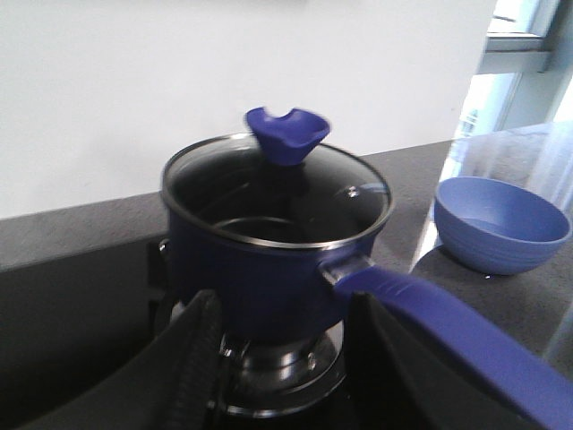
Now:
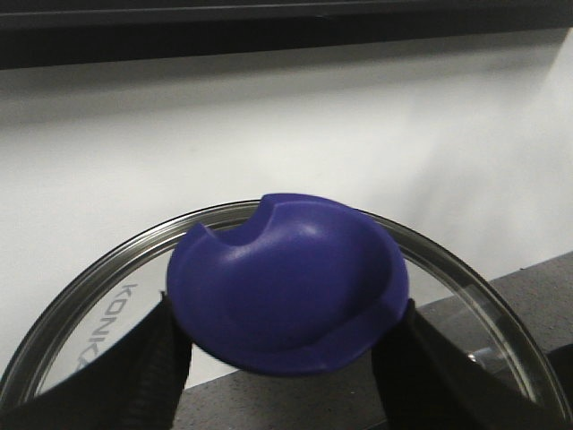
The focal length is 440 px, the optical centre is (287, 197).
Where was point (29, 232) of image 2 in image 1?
out of view
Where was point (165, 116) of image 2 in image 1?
out of view
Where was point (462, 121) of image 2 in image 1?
[235, 17]
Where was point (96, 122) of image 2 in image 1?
out of view
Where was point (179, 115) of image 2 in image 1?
out of view
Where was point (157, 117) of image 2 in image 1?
out of view
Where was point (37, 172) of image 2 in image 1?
out of view
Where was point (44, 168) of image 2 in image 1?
out of view
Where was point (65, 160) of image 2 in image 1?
out of view
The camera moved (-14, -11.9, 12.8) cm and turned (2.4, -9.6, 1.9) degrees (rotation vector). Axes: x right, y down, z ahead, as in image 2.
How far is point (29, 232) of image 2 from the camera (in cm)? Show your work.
Match in image 1: out of view, so can't triangulate
Depth ≈ 28.4 cm
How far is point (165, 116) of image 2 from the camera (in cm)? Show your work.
Match in image 1: out of view, so can't triangulate
Depth ≈ 28.9 cm
